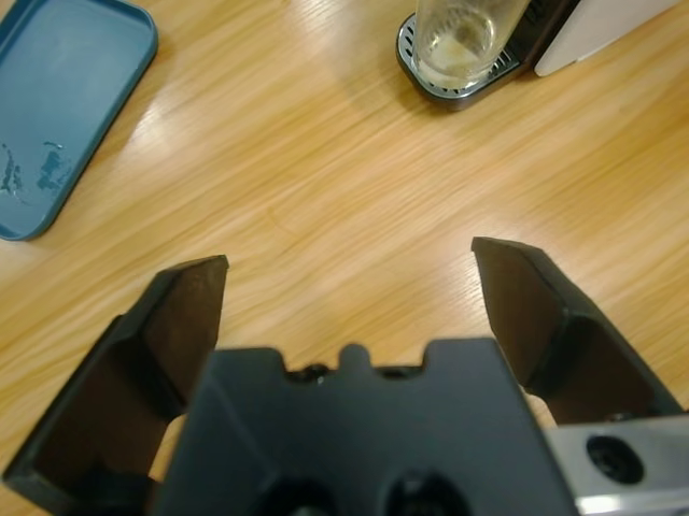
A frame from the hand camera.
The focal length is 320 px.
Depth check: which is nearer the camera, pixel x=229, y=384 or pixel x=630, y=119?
Of pixel x=229, y=384 and pixel x=630, y=119, the shallower in depth is pixel x=229, y=384.
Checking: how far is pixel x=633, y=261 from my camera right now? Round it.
From the viewpoint of this photo, pixel x=633, y=261 is 10 in away.
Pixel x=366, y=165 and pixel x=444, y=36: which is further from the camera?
Comparing how far pixel x=366, y=165 and pixel x=444, y=36 are from the camera, the farther is pixel x=366, y=165.
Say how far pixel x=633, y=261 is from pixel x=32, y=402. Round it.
A straight line from pixel x=633, y=261 to pixel x=32, y=402 would be 20 in long.
